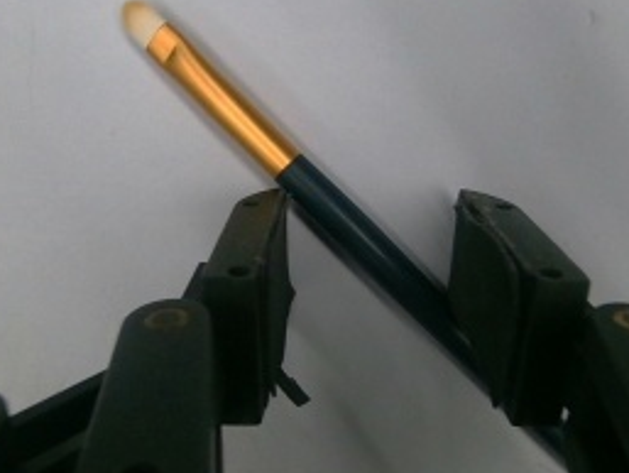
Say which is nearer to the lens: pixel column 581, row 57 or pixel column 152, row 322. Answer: Pixel column 152, row 322
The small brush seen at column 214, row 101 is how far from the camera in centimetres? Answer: 10.6 cm
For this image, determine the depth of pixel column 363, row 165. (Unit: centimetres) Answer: 11.0 cm
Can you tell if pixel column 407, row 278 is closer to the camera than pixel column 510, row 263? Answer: No
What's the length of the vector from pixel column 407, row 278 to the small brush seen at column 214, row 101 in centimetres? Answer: 5.3 cm
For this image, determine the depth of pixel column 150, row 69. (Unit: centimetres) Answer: 10.8 cm
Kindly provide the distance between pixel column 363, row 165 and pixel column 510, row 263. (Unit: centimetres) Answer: 4.5 cm
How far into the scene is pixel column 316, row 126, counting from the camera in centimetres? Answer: 10.9 cm
